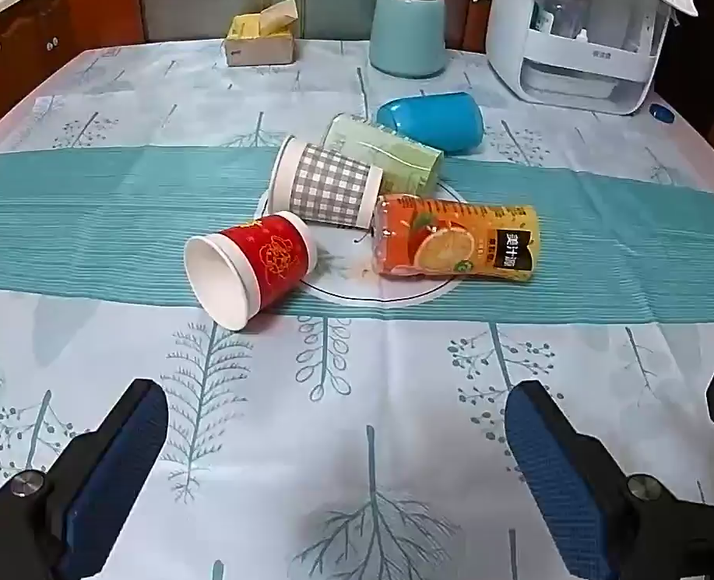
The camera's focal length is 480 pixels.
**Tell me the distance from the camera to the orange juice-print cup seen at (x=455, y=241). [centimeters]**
34.9 centimetres

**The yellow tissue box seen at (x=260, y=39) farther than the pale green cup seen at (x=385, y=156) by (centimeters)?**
21.5 centimetres

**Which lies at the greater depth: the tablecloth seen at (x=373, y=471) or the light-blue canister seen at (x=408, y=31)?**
the light-blue canister

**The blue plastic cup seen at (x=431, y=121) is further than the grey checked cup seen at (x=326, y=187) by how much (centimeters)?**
9.9 centimetres

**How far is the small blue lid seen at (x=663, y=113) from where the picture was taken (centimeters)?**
67.8 centimetres

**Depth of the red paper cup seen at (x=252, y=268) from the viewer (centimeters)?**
30.0 centimetres

